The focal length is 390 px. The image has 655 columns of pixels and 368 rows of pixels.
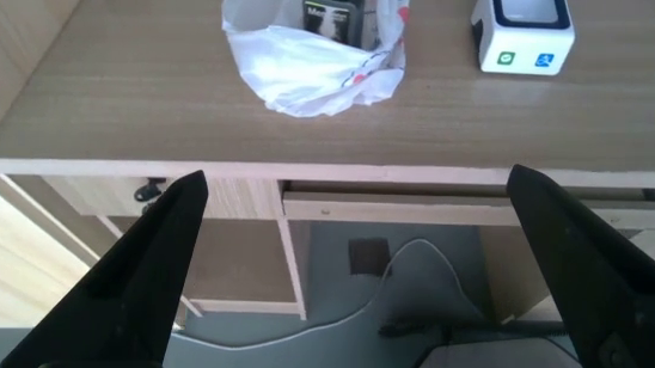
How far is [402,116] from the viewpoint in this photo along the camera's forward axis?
45.2cm

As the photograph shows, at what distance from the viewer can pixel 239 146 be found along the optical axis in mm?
424

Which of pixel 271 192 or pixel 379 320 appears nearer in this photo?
pixel 271 192

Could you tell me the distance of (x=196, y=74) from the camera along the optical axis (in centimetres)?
49.1

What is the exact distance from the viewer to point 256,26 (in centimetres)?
50.3

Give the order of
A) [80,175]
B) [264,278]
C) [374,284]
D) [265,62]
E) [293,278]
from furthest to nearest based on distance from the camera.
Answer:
[374,284], [264,278], [293,278], [80,175], [265,62]

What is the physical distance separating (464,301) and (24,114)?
0.990 m

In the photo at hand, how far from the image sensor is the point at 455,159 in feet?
1.367

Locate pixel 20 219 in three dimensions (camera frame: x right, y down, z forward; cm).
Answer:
(-39.3, 4.5, 49.6)

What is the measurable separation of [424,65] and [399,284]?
694mm

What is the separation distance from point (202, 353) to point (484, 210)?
783mm

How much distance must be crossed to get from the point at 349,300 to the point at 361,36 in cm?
74.9

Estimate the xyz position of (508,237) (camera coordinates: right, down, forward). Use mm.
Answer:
(438, 129, 956)

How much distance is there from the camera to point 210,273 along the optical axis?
95.6cm

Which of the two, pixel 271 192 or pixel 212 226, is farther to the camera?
pixel 212 226

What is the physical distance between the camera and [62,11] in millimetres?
546

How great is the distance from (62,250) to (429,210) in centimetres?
53.3

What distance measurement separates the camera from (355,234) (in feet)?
3.737

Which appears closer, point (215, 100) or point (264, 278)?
point (215, 100)

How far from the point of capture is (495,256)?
1.021 metres

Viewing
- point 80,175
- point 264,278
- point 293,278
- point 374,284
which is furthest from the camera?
point 374,284

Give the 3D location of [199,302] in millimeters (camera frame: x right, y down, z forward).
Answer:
(-310, 289, 943)

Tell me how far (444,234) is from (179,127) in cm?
88.7
